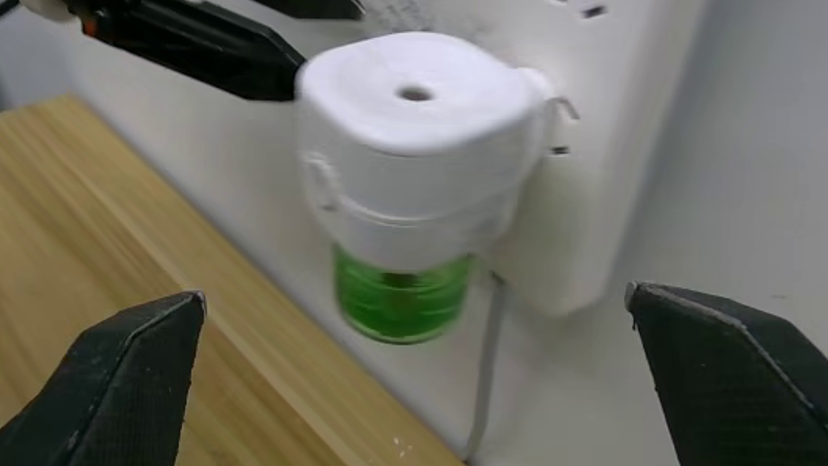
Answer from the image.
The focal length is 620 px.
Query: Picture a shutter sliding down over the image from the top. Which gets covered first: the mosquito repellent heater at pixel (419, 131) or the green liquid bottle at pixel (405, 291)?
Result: the mosquito repellent heater
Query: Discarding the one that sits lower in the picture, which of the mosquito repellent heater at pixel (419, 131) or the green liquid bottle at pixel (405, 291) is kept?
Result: the mosquito repellent heater
